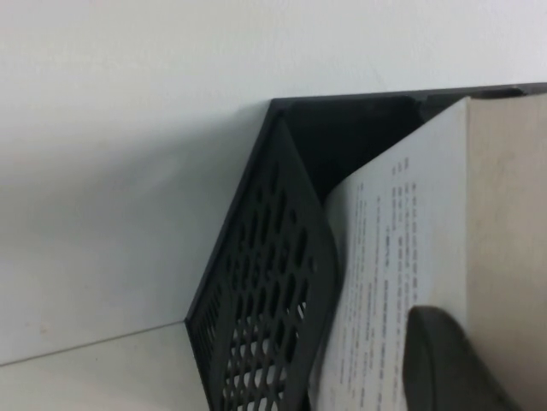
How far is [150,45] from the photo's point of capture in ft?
0.64

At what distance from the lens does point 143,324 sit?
0.44 meters

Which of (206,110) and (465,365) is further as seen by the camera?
(206,110)

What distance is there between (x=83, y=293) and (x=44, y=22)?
22.0cm

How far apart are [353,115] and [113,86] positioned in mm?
120

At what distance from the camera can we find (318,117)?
10.12 inches

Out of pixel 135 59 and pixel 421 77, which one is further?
pixel 421 77

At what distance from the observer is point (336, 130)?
272 mm

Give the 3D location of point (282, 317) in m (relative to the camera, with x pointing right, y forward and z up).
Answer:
(0.006, 0.270, -0.055)

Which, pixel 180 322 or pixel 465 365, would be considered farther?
pixel 180 322

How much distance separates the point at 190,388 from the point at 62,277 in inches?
6.79

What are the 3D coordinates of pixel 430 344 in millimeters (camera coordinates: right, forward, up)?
(28, 92, -23)

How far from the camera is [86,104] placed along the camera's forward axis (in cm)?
20.9

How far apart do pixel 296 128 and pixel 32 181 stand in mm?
126

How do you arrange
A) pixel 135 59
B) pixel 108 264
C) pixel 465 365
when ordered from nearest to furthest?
1. pixel 465 365
2. pixel 135 59
3. pixel 108 264

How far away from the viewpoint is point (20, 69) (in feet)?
0.61

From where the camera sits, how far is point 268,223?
0.27m

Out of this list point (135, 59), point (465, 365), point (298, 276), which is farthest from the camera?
point (298, 276)

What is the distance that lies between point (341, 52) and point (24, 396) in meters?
0.35

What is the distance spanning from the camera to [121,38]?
18.9cm

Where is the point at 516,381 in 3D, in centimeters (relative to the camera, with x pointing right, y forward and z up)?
(4.7, 10.0, -3.2)

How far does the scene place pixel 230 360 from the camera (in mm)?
360

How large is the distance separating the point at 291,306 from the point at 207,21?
0.14 metres
